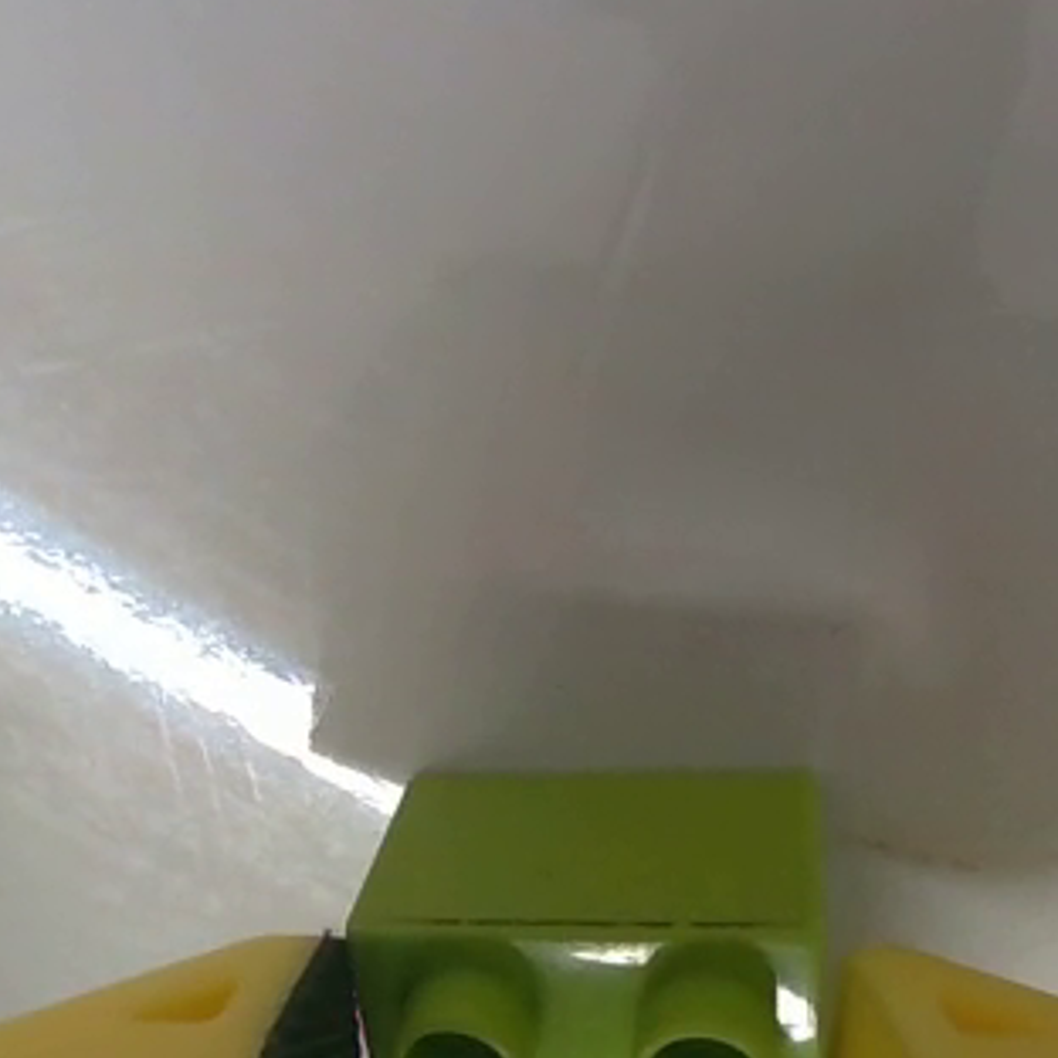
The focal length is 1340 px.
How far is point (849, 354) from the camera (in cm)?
8.8
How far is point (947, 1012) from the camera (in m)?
0.080
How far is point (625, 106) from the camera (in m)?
0.084
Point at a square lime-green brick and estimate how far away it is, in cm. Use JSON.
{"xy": [584, 879], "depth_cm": 9.2}
